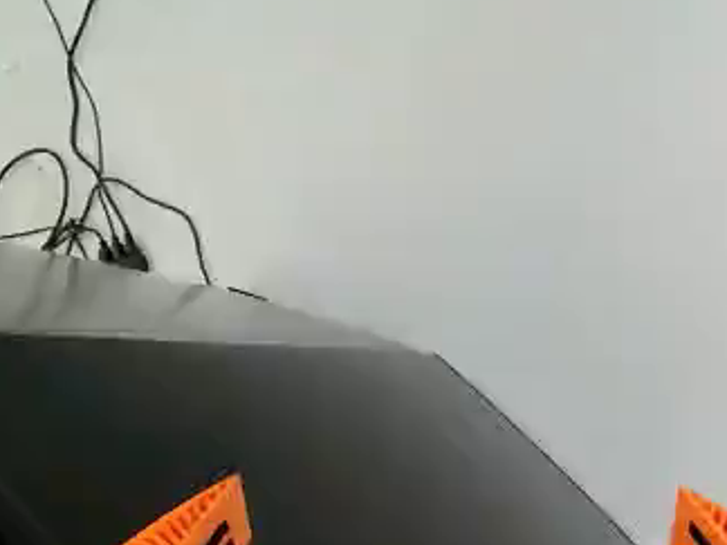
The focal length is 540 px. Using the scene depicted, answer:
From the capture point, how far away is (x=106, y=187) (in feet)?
4.069

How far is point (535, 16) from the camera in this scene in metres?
0.939

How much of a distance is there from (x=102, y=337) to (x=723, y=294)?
80.9 cm

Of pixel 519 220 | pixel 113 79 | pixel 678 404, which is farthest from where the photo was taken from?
pixel 113 79

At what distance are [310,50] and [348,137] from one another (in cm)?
18.0

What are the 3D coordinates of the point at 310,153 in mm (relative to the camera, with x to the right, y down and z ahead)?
(-87, -206, 1067)

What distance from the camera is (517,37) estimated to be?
0.946m

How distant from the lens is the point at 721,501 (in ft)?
2.250

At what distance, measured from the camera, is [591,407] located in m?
0.791

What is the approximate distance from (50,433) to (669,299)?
0.811 metres

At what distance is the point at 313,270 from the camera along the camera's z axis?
3.387ft

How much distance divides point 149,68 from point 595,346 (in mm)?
1013

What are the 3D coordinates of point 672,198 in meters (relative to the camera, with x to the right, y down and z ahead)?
(0.478, -0.119, 0.802)

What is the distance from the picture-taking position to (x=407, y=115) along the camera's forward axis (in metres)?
1.002

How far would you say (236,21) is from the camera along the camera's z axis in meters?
1.169

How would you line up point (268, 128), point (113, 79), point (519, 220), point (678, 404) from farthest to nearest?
point (113, 79) → point (268, 128) → point (519, 220) → point (678, 404)

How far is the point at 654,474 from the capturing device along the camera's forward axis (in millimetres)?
732

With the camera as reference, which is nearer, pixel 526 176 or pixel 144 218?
pixel 526 176

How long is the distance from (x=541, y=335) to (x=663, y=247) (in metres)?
0.231

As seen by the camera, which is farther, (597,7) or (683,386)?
(597,7)

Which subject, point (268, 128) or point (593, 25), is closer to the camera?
point (593, 25)

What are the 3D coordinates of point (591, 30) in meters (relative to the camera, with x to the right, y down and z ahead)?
(0.368, -0.384, 0.897)

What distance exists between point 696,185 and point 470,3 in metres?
0.487
